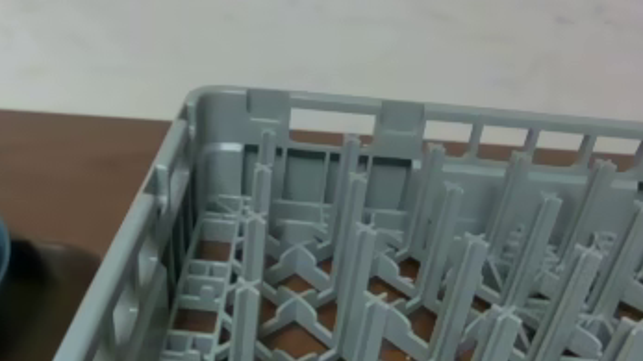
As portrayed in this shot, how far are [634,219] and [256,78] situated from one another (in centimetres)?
34.7

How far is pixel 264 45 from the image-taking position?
0.573 m

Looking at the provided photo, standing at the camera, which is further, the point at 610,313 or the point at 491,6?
the point at 491,6

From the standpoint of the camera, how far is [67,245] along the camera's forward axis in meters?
0.388

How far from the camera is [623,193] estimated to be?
41.0 centimetres

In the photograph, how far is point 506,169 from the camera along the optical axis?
0.411m

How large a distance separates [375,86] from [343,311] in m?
0.318

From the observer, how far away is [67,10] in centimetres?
54.5

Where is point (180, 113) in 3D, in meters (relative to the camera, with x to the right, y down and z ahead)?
(-0.088, -0.041, 0.368)

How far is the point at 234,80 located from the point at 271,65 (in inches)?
1.54

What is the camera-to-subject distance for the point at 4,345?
1.001ft

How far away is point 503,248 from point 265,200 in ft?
0.551

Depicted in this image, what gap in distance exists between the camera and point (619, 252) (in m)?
0.382

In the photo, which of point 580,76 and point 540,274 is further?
point 580,76

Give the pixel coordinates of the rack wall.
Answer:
(119, 321)

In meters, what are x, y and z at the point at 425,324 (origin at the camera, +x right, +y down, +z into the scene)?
(0.061, 0.087, 0.369)

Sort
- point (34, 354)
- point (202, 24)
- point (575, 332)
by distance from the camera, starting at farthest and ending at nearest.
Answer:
1. point (202, 24)
2. point (575, 332)
3. point (34, 354)

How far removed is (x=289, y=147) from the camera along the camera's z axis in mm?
415
